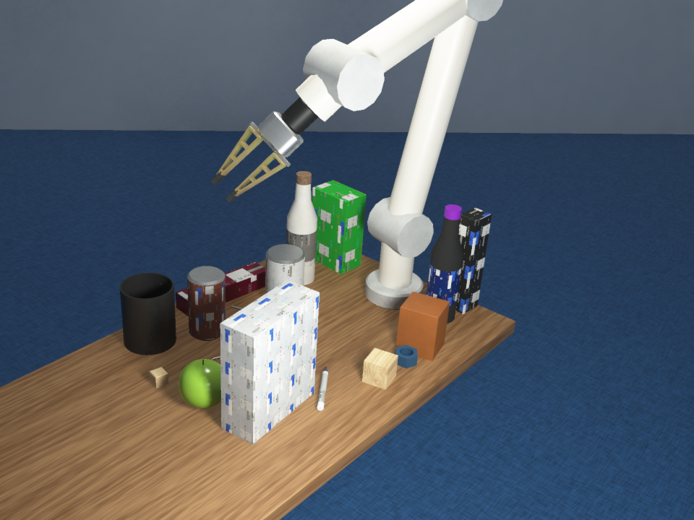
Relative to the camera, the block at (158, 377) sits at a depth of 1.40 m.
The distance from the box at (423, 324) to the block at (158, 377) is 0.46 m.
The z-distance from the camera to the spot at pixel (405, 344) is 1.54 m.
Straight-line distance, the bottle at (447, 261) to the spot at pixel (405, 344): 0.17 m.
Of the bottle at (447, 261) and the spot at pixel (243, 333), the more remote from the camera is the bottle at (447, 261).
Between the spot at pixel (414, 303) and the spot at pixel (99, 259), the one lying at greater depth is the spot at pixel (99, 259).
